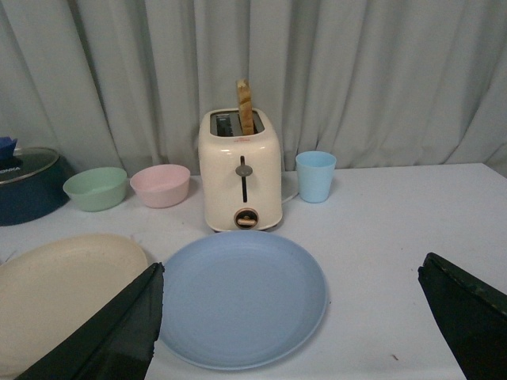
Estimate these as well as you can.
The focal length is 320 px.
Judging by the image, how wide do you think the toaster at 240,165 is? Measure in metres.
0.123 metres
